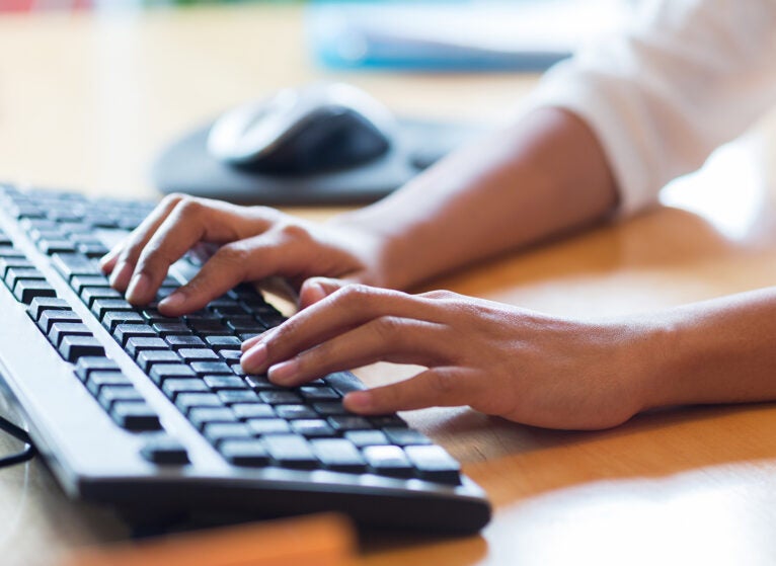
How far would I have to move to get from the mouse pad located at (318, 185) to the keycap located at (338, 455) in a straight line (m)? Return JSON. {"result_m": 0.377}
Out of the keycap located at (338, 455) and the black computer mouse located at (303, 132), which has the greater longest dimension? Return JSON. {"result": "black computer mouse"}
